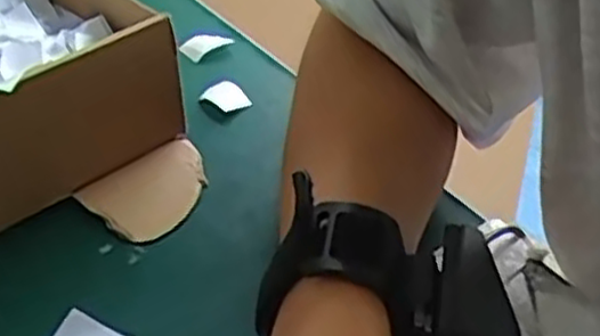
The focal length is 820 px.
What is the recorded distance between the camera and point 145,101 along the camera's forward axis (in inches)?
17.18

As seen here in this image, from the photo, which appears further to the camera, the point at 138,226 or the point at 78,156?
the point at 78,156

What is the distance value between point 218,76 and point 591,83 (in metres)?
0.253

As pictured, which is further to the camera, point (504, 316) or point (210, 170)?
point (210, 170)

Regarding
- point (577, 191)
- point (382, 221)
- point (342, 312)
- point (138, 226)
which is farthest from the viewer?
point (138, 226)

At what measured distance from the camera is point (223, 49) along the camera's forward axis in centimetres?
51.0

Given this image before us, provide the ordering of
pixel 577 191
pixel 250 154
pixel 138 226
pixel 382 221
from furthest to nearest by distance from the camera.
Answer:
1. pixel 250 154
2. pixel 138 226
3. pixel 577 191
4. pixel 382 221

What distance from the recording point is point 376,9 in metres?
0.356

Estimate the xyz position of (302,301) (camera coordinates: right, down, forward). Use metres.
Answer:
(0.001, 0.046, 0.283)

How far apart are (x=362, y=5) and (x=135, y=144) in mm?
166

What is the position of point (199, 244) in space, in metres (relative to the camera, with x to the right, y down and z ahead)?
(-0.046, 0.035, 0.379)

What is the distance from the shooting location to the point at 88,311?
1.117 feet

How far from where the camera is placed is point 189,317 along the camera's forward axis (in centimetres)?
34.7

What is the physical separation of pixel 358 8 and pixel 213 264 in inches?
5.09

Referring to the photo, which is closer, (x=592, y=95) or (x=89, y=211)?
(x=592, y=95)

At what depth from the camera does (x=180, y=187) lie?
0.405 m

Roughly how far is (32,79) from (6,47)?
0.214 ft

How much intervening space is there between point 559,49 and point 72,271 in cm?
22.7

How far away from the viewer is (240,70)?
0.490m

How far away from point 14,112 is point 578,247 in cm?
25.5

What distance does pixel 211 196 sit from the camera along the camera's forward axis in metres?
0.403

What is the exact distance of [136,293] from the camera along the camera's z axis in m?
0.355

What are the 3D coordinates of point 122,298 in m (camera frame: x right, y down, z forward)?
(-0.075, 0.056, 0.353)
